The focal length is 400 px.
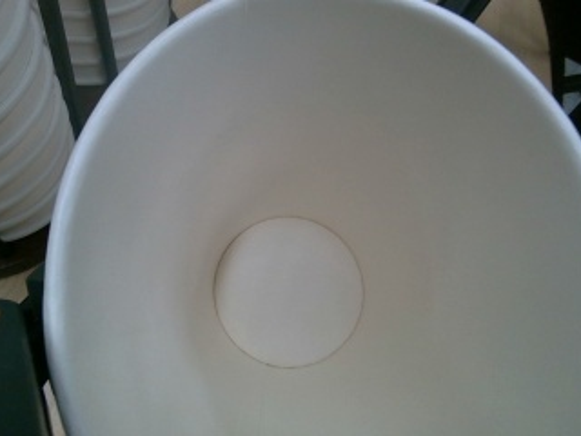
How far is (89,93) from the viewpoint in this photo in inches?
7.93

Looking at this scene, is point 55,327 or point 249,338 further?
point 249,338

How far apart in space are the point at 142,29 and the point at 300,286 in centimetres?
15.0

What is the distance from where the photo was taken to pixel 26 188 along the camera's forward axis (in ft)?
0.457

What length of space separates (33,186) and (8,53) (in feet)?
0.187

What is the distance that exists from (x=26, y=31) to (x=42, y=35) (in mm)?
29

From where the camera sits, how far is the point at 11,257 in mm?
158

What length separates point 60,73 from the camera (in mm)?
149

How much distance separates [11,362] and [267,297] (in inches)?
3.71

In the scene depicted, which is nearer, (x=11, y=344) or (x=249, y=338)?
(x=11, y=344)

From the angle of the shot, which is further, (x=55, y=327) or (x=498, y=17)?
(x=498, y=17)

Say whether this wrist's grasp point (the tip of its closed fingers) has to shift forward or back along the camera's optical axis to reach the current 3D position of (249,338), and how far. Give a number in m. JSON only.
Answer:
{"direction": "forward", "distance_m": 0.025}

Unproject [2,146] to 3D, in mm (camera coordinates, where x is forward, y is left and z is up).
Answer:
(117, 91, 23)

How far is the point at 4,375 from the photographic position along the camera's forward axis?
0.049 m

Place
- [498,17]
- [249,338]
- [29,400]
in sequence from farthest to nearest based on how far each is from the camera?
[498,17]
[249,338]
[29,400]

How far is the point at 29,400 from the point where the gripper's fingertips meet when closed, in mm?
77

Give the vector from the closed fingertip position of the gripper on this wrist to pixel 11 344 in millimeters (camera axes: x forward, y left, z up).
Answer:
(-58, 42, -16)

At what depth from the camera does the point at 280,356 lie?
0.137 metres

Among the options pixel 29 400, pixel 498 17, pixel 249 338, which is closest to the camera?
pixel 29 400

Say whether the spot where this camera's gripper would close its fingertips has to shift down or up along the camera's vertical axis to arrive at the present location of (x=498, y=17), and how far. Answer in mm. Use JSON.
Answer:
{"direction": "up", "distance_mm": 184}

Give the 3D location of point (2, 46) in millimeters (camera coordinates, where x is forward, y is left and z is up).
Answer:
(99, 77, 46)

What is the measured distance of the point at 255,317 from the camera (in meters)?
0.138

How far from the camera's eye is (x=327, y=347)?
0.136 metres

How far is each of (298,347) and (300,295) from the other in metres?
0.018

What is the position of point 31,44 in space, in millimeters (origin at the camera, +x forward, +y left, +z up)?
(116, 81, 54)

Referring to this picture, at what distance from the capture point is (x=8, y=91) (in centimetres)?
10.8

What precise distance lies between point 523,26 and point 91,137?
43.2cm
